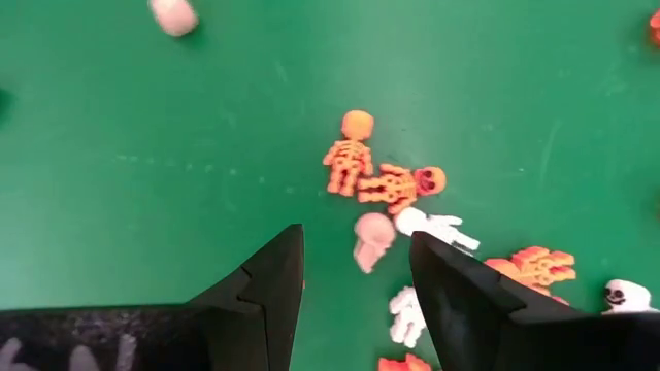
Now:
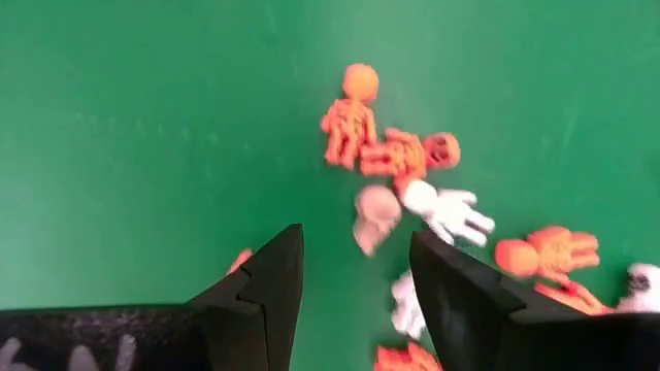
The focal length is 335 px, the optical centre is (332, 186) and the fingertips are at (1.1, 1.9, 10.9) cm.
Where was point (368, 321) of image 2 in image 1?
[367, 334]
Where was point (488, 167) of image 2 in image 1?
[473, 195]
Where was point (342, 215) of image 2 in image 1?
[343, 240]
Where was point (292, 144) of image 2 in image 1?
[299, 179]
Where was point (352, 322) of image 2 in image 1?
[353, 335]
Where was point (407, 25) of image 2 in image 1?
[399, 74]
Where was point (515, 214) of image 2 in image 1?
[498, 236]
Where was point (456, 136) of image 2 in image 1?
[442, 168]
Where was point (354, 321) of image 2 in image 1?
[355, 334]
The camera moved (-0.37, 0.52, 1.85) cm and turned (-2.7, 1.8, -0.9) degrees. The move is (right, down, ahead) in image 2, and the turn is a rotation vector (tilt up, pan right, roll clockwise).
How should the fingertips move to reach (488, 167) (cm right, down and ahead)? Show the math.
Match in image 1: (473, 195)
Lens distortion: small
With the camera's turn undone = (473, 195) rotated by (2.7, -1.8, 0.9) degrees = (461, 181)
Disparity in x = 461 - 488 = -27 px
Pixels from centre = 461 - 332 = 129 px
Depth = (focal length * move right - pixels from centre * move ahead) / disparity = (335 * (-0.37) - 129 * 1.85) / (-27) = (-123.95 - 238.65) / (-27) = -362.6 / (-27) = 13.4 cm
Right of the camera = (x - centre x) * depth / focal length = (488 - 332) * 13.4 / 335 = 6.2 cm
Down from the camera = (y - centre y) * depth / focal length = (167 - 186) * 13.4 / 335 = -0.8 cm
Offset = (right, down, depth) - fingertips = (6.2, -0.8, 13.4) - (1.1, 1.9, 10.9) = (5.1, -2.7, 2.5) cm
Between the fingers? no
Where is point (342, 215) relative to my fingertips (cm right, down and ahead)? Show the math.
Match in image 1: (343, 240)
Lens distortion: small
With the camera's turn undone = (343, 240) rotated by (2.7, -1.8, 0.9) degrees = (332, 224)
Disparity in x = 332 - 342 = -10 px
Pixels from centre = 332 - 332 = 0 px
Depth = (focal length * move right - pixels from centre * move ahead) / disparity = (335 * (-0.37) - 0 * 1.85) / (-10) = (-123.95 - 0) / (-10) = -123.95 / (-10) = 12.4 cm
Right of the camera = (x - centre x) * depth / focal length = (342 - 332) * 12.4 / 335 = 0.4 cm
Down from the camera = (y - centre y) * depth / focal length = (215 - 186) * 12.4 / 335 = 1.1 cm
Offset = (right, down, depth) - fingertips = (0.4, 1.1, 12.4) - (1.1, 1.9, 10.9) = (-0.7, -0.8, 1.5) cm
Between the fingers? no
